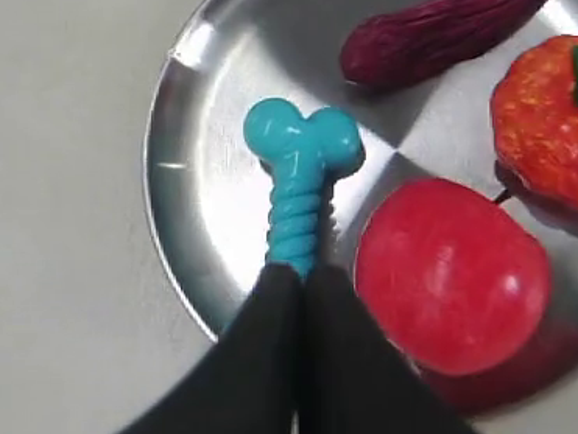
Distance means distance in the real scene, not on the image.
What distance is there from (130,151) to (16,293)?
0.307ft

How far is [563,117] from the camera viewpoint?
33.6 cm

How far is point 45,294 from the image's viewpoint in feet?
1.338

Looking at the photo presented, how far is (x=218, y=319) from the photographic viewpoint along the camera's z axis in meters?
0.381

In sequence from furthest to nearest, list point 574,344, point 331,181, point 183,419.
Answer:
point 331,181 → point 574,344 → point 183,419

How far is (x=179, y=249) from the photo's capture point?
39.1 cm

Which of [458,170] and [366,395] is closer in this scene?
[366,395]

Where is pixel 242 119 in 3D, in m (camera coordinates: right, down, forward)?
(-0.025, -0.052, 0.405)

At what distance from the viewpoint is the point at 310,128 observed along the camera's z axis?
0.371m

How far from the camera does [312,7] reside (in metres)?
0.408

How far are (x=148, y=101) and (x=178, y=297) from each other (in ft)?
0.354

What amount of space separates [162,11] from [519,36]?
0.644 ft

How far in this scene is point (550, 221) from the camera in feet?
1.241

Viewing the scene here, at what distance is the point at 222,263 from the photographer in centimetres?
39.2

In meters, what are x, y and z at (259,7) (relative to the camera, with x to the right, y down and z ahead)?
(-0.016, -0.114, 0.407)

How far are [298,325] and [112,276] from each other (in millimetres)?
319

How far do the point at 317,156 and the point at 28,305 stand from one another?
171 millimetres

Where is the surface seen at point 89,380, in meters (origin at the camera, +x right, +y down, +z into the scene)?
(-0.100, 0.081, 0.398)

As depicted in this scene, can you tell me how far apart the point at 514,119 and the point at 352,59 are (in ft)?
0.276

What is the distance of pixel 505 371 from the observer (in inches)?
14.42

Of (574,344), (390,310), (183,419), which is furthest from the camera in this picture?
(574,344)

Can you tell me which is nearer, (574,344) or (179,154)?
(574,344)

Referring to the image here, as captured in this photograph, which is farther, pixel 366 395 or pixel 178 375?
pixel 178 375
